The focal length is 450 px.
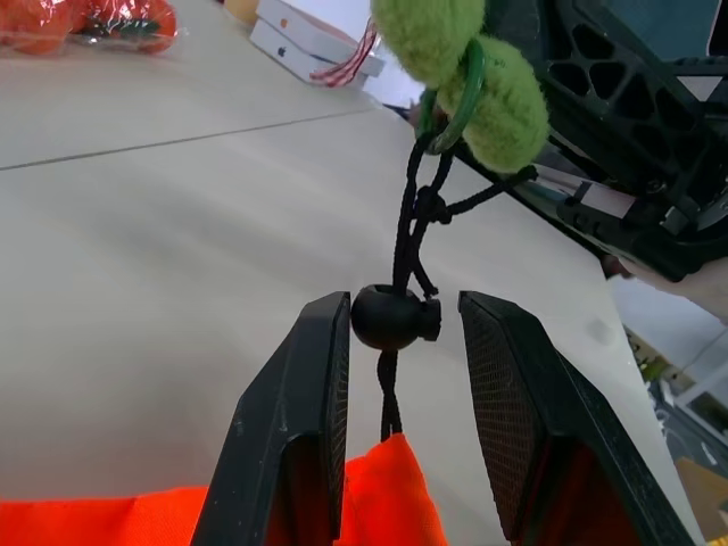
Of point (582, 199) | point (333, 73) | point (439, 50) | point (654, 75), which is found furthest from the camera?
point (333, 73)

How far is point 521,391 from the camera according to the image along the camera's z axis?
66mm

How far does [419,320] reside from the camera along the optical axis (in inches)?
3.99

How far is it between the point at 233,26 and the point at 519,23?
56.6 centimetres

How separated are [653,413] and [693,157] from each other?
0.325 m

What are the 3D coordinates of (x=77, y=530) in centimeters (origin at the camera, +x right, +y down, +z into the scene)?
(-6.6, 5.9, 10.3)

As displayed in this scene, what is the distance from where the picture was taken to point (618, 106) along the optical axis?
0.327ft

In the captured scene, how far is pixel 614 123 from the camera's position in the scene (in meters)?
0.100

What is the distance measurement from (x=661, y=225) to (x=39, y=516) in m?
0.170

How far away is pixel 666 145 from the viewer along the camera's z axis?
10.6cm

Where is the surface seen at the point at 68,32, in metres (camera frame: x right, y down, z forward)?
(-0.177, -0.147, 0.266)

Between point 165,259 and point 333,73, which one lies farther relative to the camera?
point 333,73

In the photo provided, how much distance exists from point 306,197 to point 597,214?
8.30 inches

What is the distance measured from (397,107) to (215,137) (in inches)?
18.51

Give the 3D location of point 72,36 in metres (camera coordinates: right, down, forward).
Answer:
(-0.182, -0.151, 0.278)

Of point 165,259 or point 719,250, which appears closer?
point 719,250

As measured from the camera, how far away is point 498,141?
87mm

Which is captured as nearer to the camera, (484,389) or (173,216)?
(484,389)

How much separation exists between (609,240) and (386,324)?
0.074 metres

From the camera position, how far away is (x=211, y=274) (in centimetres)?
20.3

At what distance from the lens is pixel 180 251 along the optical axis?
20.4 cm

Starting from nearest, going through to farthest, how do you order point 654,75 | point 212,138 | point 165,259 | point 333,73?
point 654,75 < point 165,259 < point 212,138 < point 333,73

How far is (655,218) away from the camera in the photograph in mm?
118
